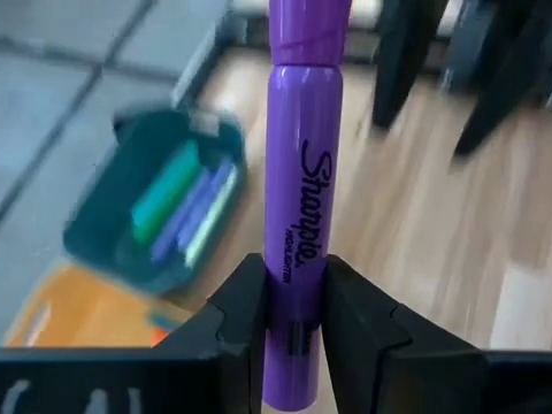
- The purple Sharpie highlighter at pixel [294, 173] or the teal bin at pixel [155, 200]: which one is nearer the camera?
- The purple Sharpie highlighter
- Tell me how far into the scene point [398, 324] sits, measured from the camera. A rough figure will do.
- Around 67 mm
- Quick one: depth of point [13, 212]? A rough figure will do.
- Around 1620 mm
